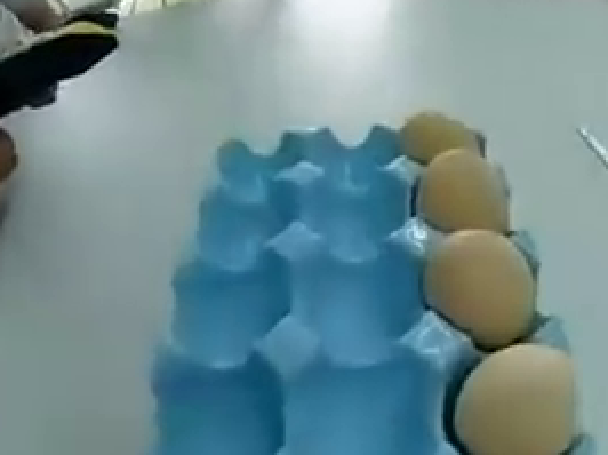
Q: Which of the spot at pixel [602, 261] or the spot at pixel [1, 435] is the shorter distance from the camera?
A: the spot at pixel [1, 435]
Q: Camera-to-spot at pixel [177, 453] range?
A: 13.9 centimetres
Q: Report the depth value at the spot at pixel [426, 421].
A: 13.6 centimetres
